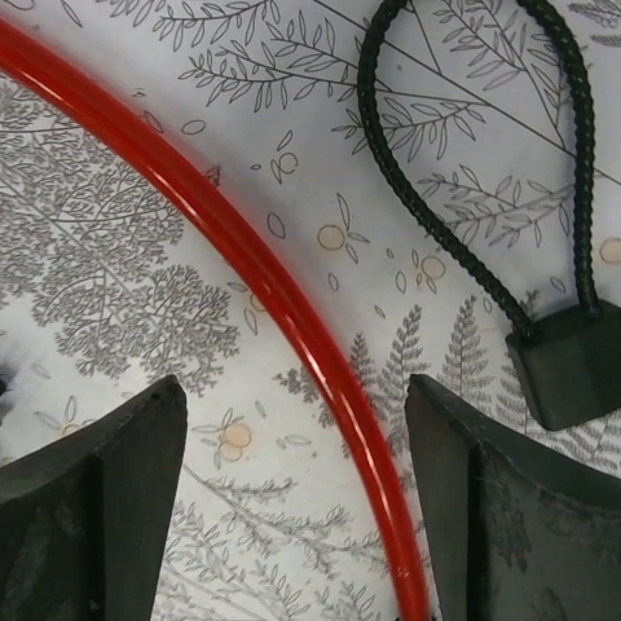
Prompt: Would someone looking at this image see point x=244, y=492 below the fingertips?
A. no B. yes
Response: B

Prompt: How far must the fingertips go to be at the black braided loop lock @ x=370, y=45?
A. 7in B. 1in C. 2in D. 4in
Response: D

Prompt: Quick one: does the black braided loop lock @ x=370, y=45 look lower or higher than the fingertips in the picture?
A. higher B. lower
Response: A

